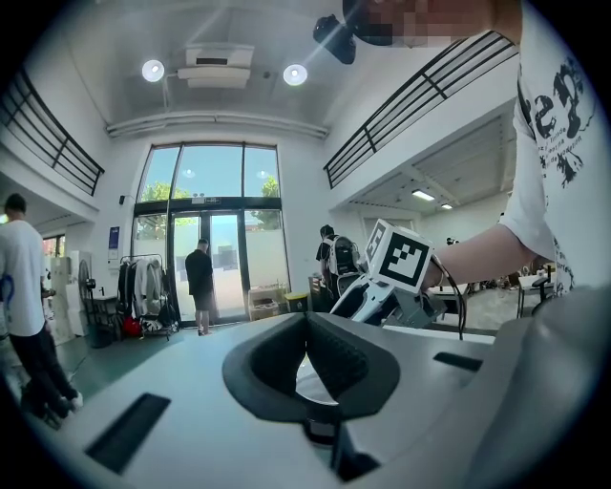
1. Point (217,128) closer than 8 feet to the lens?
No.
2. Is point (347,192) in excess of 9.8 feet from the lens?
Yes.
3. If you measured straight from point (255,172) to point (230,182) with a ruler, what would you get? (Unit: feet)
~2.7 feet.
4. Straight-line distance, point (216,178) to point (347,192)? (Unit: feet)
~12.2 feet.
5. Point (193,214) is how far from point (256,137)? (Unit: feet)
~9.9 feet.
